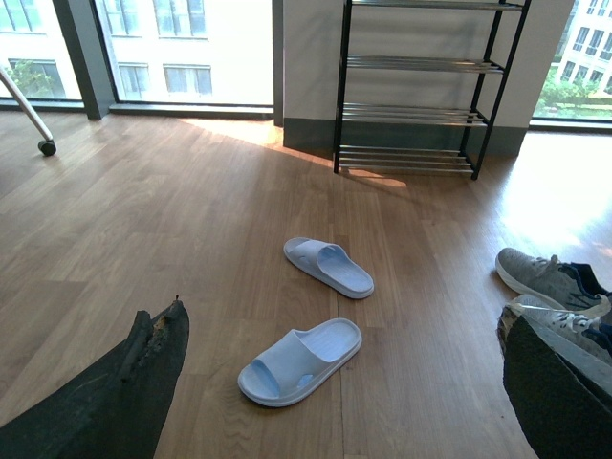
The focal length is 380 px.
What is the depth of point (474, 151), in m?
1.486
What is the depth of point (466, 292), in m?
0.840
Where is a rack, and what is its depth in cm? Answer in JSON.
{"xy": [455, 162], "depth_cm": 145.4}
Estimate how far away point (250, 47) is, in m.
1.663
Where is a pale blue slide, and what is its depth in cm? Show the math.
Position in the image: (285, 373)
Edge pixels: (283, 337), (320, 385)
Apparent size = sqrt((320 - 283)**2 + (385 - 337)**2) = 61 px
Actual size ~ 9.9 cm
Distance = focal length * actual size / apparent size = 380 * 9.9 / 61 = 61.7 cm
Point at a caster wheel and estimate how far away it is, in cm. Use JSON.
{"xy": [45, 145], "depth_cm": 143.3}
